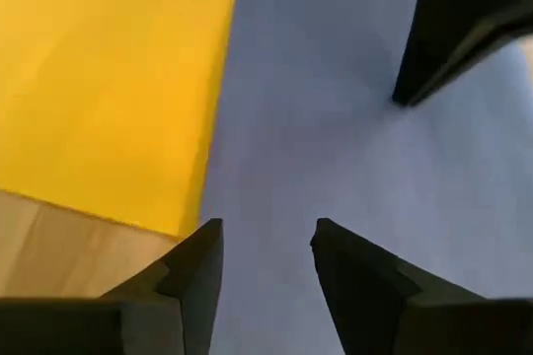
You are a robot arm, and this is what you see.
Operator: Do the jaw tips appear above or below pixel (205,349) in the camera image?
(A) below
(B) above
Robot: (B)
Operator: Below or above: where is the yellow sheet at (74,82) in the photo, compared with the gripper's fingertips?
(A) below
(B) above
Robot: (B)
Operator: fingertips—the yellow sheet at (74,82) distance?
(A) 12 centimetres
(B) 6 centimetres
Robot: (A)
